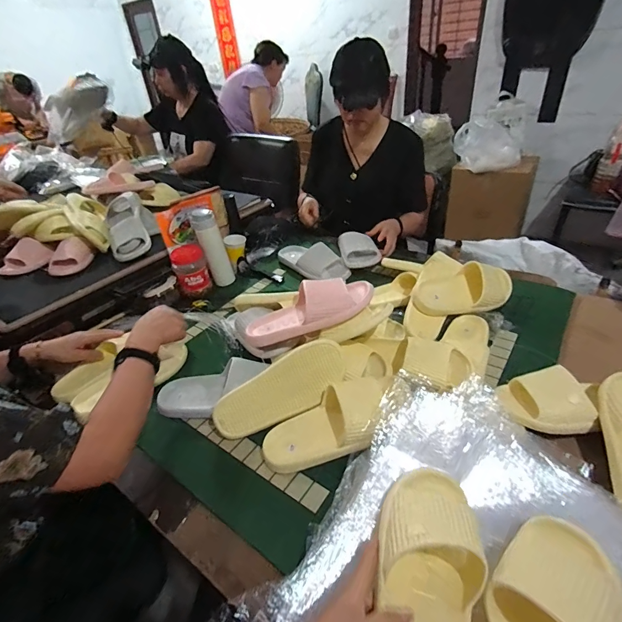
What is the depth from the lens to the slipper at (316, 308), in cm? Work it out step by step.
Edges: (245, 330), (373, 289)
Physical span across the line of sight ≈ 25.9 cm
Span in the image = √((373 − 245)² + (330 − 289)²) = 134 px
Focal length ≈ 360 px
Depth = focal length × physical span / span in the image = 360 × 25.9 / 134 = 69.6 cm
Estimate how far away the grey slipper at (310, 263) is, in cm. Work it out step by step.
Edges: (278, 259), (343, 261)
Physical span across the line of sight ≈ 20.0 cm
Span in the image = √((343 − 278)² + (261 − 259)²) = 65 px
Depth = focal length × physical span / span in the image = 360 × 20.0 / 65 = 110.8 cm
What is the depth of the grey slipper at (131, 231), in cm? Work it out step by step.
Edges: (129, 191), (129, 261)
Physical span across the line of sight ≈ 21.8 cm
Span in the image = 261 − 191 = 70 px
Depth = focal length × physical span / span in the image = 360 × 21.8 / 70 = 112.1 cm
